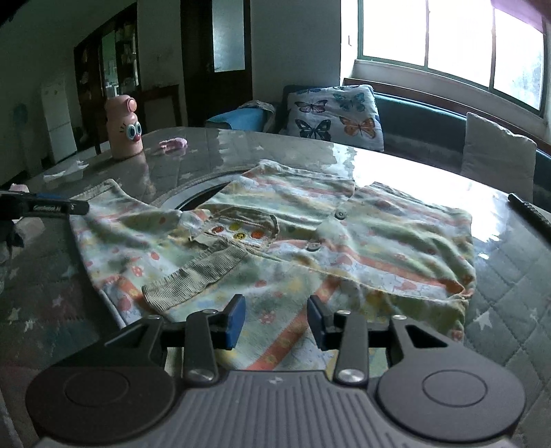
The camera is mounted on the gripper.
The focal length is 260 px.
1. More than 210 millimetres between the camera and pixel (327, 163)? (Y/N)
Y.
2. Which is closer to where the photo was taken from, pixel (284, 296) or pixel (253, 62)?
Pixel (284, 296).
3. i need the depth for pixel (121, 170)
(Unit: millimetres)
449 millimetres.
